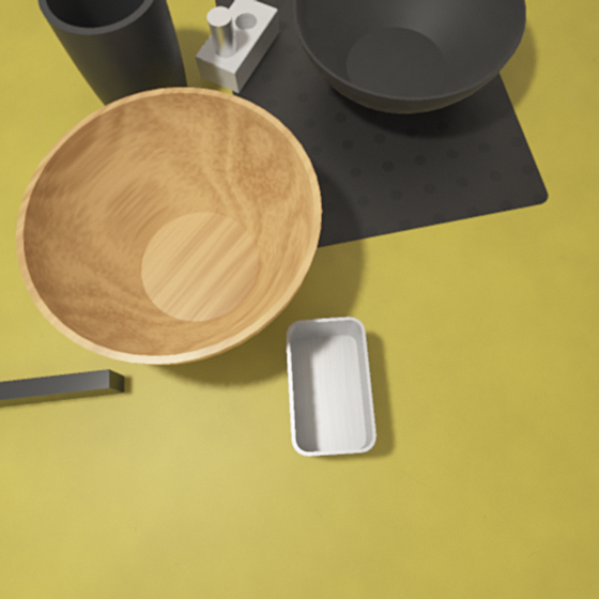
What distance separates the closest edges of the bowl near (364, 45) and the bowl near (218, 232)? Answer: 0.060m
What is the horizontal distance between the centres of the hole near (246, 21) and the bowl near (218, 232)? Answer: 0.191m
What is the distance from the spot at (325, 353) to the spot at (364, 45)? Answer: 0.245m
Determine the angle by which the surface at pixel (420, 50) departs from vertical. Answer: 90 deg
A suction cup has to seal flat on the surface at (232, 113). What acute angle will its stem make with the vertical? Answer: 79 deg
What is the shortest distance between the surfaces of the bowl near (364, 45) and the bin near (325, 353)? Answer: 0.138m
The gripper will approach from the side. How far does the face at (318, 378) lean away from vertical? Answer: 90 deg
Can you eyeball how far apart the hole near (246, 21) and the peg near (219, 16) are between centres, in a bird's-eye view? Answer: 0.029m
